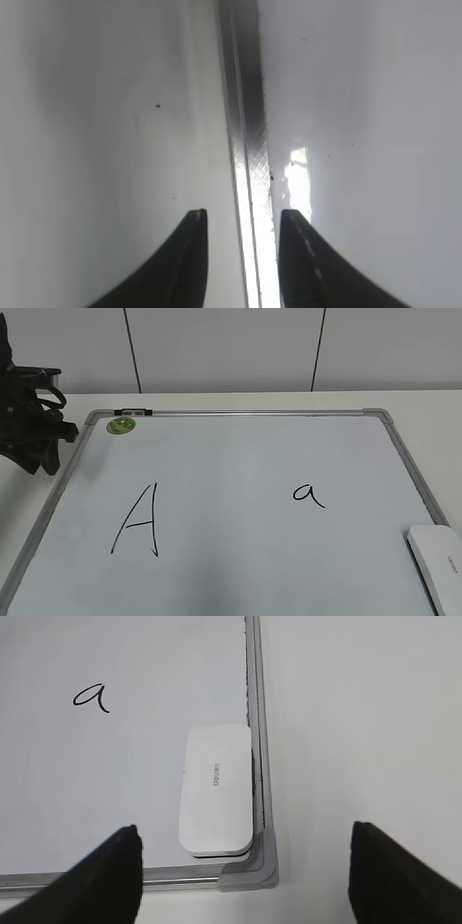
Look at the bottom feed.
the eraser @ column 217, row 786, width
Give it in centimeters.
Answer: 6.1 centimeters.
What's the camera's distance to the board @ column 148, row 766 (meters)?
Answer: 0.398 meters.
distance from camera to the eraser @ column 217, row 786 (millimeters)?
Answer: 351 millimeters.
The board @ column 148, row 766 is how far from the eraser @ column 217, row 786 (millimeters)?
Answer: 87 millimeters.
